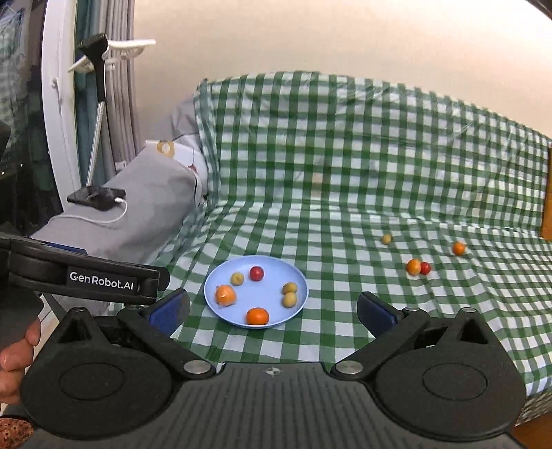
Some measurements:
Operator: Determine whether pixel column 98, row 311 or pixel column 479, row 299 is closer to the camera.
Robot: pixel column 98, row 311
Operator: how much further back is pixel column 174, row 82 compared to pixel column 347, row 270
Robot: 14 in
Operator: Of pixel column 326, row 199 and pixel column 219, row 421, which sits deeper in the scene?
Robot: pixel column 326, row 199
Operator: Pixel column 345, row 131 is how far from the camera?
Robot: 29 in
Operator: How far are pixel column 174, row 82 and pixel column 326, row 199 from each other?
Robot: 32 in
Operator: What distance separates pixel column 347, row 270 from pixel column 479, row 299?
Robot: 13 in
